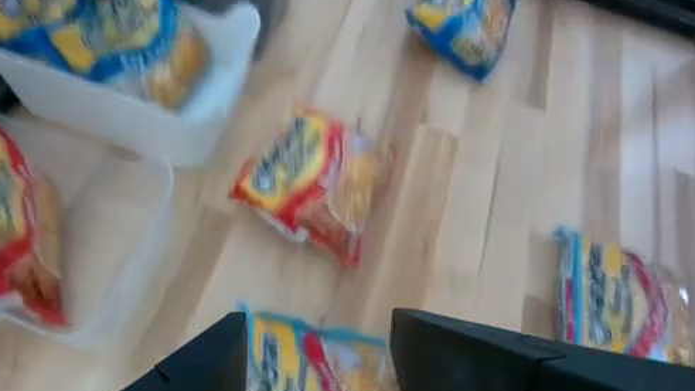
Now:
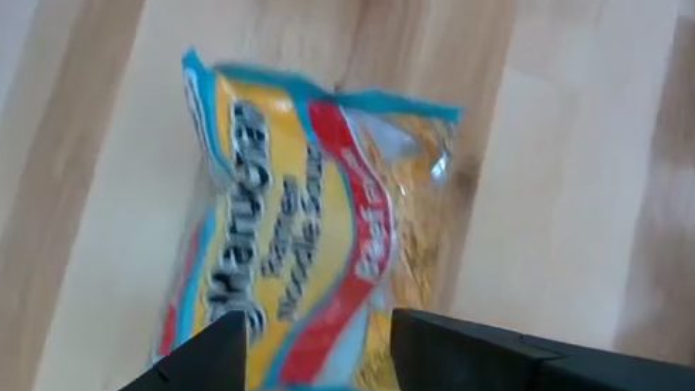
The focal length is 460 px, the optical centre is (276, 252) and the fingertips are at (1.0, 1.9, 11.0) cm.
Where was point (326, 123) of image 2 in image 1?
[311, 347]
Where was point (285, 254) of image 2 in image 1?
out of view
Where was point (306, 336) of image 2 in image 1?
out of view
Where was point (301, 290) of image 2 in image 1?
out of view
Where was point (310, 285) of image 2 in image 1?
out of view
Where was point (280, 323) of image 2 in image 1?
out of view
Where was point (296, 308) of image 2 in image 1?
out of view
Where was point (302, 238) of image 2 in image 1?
out of view
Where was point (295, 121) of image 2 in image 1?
[294, 345]
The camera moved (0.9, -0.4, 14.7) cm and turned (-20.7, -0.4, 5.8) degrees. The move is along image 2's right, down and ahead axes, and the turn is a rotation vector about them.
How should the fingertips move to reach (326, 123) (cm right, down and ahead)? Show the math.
Match in image 1: (311, 347)
Lens distortion: small
With the camera's turn undone = (311, 347) rotated by (20.7, 0.4, -5.8) degrees = (315, 175)
Shift in y = 175 - 123 = 52 px
Pixels from centre = 175 - 252 = -77 px
Depth = (focal length * move down - pixels from centre * move ahead) / shift = (460 * (-0.4) - (-77) * 14.7) / 52 = (-184 - (-1131.9)) / 52 = 947.9 / 52 = 18.2 cm
Right of the camera = (x - centre x) * depth / focal length = (326 - 276) * 18.2 / 460 = 2.0 cm
Down from the camera = (y - centre y) * depth / focal length = (123 - 252) * 18.2 / 460 = -5.1 cm
From the fingertips = (right, down, depth) - fingertips = (2.0, -5.1, 18.2) - (1.0, 1.9, 11.0) = (1.0, -7.0, 7.2) cm
Between the fingers? no
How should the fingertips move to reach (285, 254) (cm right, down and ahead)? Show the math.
Match in image 1: out of view, so can't triangulate
Estimated depth ≈ 16.2 cm
Right of the camera = (x - centre x) * depth / focal length = (285 - 276) * 16.2 / 460 = 0.3 cm
Down from the camera = (y - centre y) * depth / focal length = (254 - 252) * 16.2 / 460 = 0.1 cm
From the fingertips = (right, down, depth) - fingertips = (0.3, 0.1, 16.2) - (1.0, 1.9, 11.0) = (-0.7, -1.8, 5.2) cm
Between the fingers? no
